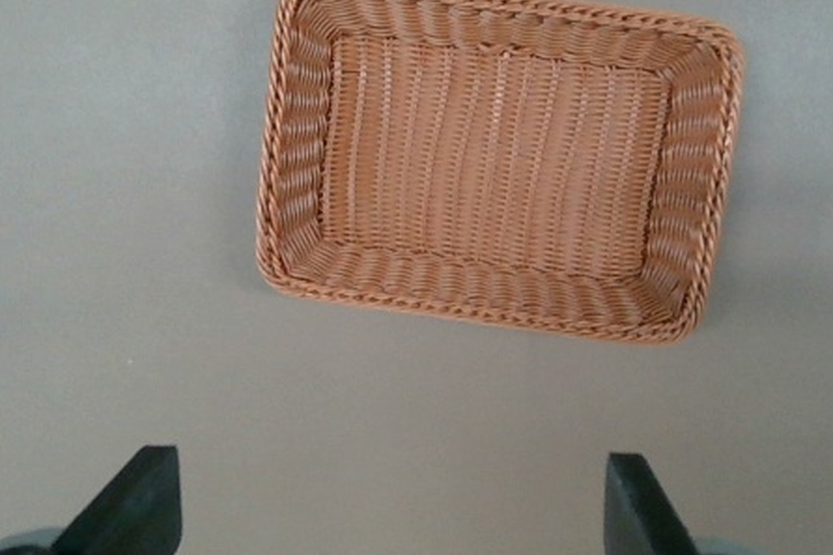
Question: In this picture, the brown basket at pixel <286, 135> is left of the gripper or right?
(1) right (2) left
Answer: (2) left

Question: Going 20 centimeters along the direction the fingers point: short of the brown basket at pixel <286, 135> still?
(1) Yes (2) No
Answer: (1) Yes

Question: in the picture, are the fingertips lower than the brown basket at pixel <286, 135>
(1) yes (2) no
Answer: (1) yes

